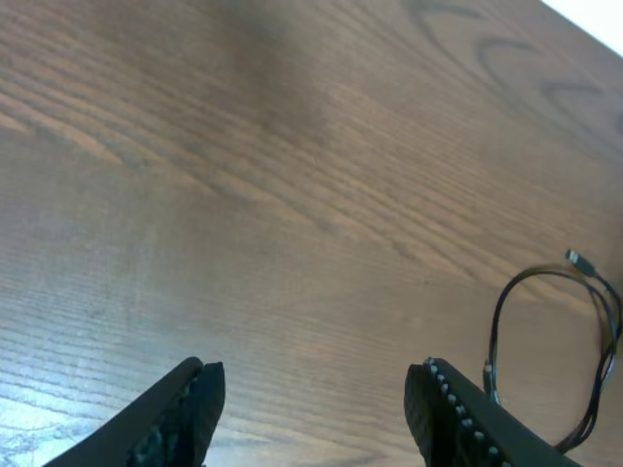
Input: What's the z-distance of the spot at pixel (62, 43) from the camera (inches)? Use a full sentence.
Output: The range from the camera to the spot at pixel (62, 43) is 11.9 inches.
Input: Is the spot at pixel (423, 286) nearer to the camera than the spot at pixel (190, 158), or the other way round? Use a full sentence.
Output: Comparing the spot at pixel (190, 158) with the spot at pixel (423, 286), the nearer to the camera is the spot at pixel (190, 158).
Input: Distance of the spot at pixel (454, 145) from the lens (inches)? Use a full sentence.
Output: The range from the camera to the spot at pixel (454, 145) is 17.0 inches.
Input: The spot at pixel (208, 91) is how far from the camera (inches)? Tell me briefly.
Output: The spot at pixel (208, 91) sits 13.4 inches from the camera.
Input: Camera-to-spot at pixel (290, 147) range (inches)? Use a full sentence.
Output: Seen from the camera, the spot at pixel (290, 147) lies at a depth of 14.3 inches.
